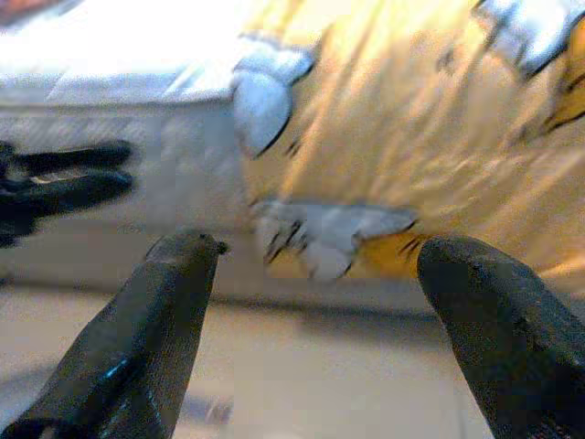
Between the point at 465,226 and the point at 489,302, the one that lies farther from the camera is the point at 465,226.
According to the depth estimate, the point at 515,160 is 43.5 cm from the camera.
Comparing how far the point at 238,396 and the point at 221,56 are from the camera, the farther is the point at 238,396.
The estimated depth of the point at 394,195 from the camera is 49.8 cm.
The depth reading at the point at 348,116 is 44.8 cm.
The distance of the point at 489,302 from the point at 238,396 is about 72.9 cm.
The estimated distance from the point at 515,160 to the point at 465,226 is 10.9 cm.
